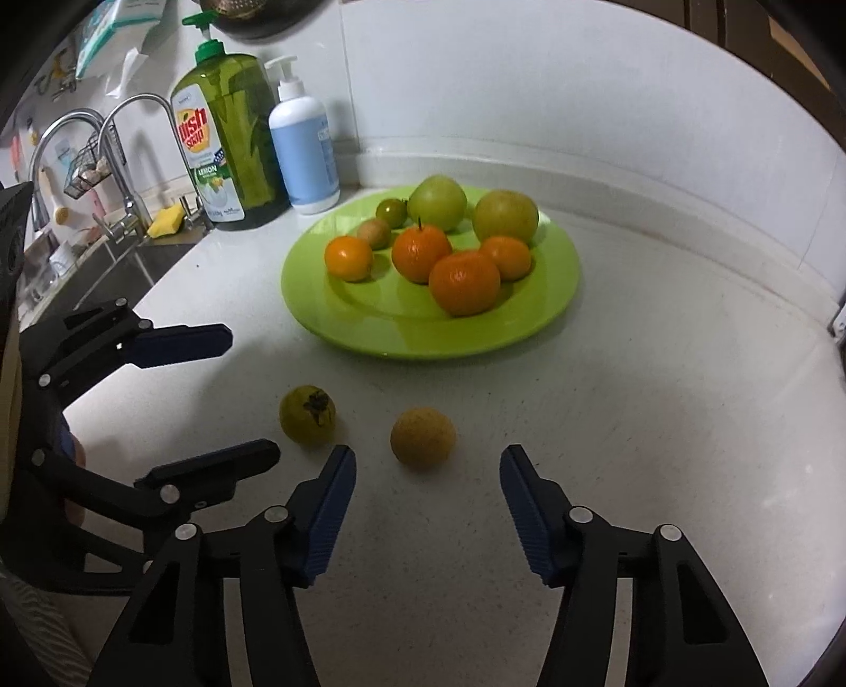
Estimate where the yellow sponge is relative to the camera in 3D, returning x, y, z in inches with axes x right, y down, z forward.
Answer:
(-18.2, -9.9, 15.6)
